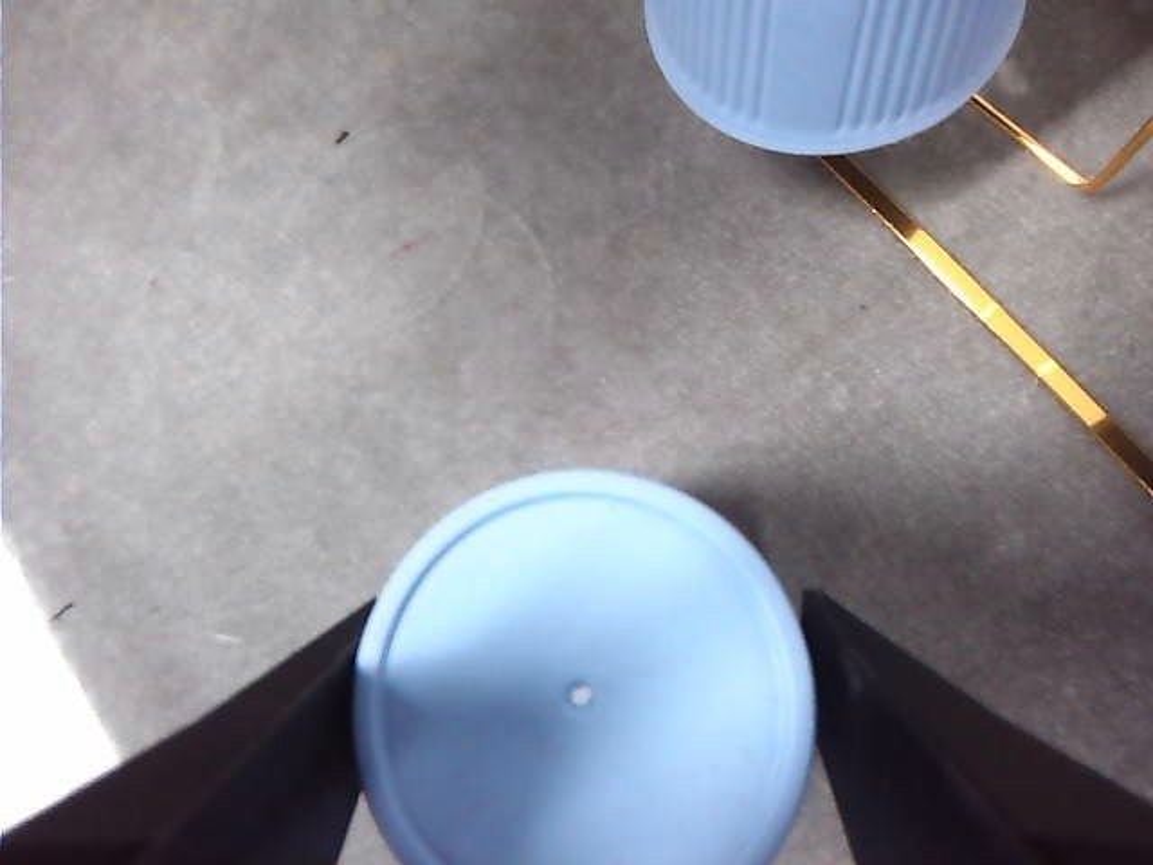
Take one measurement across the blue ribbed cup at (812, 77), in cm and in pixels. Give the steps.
Actual size ≈ 6.4 cm
Edge pixels: (665, 77), (989, 77)
Size in pixels = 989 − 665 = 324 px
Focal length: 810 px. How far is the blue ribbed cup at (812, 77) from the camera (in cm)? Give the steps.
Depth = focal length × actual size ÷ size in pixels = 810 × 6.4 ÷ 324 = 16.0 cm
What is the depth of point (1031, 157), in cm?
20.8
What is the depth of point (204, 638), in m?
0.222
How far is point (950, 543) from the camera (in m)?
0.195
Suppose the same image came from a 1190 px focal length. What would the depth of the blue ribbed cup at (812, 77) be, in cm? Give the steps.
Depth = focal length × actual size ÷ size in pixels = 1190 × 6.4 ÷ 324 = 23.5 cm
